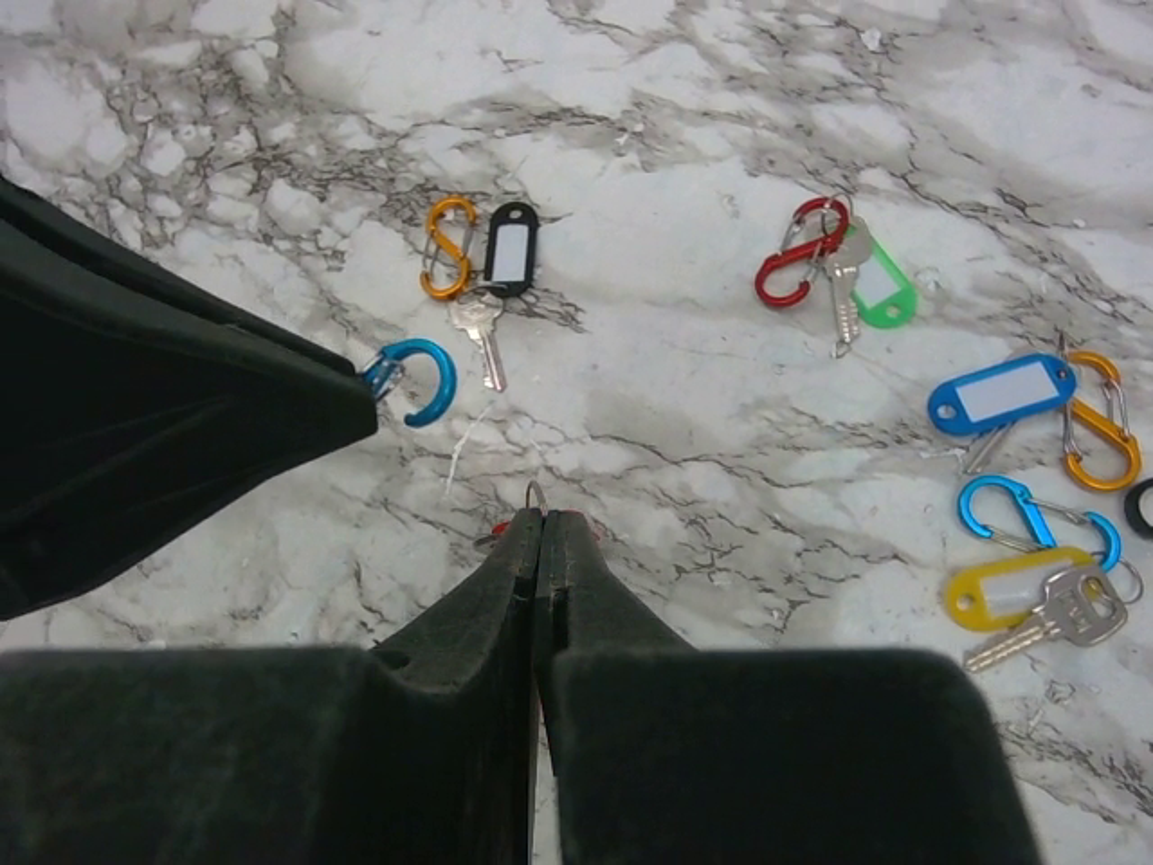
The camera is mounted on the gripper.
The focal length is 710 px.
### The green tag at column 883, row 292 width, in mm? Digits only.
28

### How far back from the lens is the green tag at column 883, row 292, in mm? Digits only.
276

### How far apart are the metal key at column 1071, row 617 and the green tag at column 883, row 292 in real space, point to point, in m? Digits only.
0.131

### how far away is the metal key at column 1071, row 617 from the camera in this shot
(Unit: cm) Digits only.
22.9

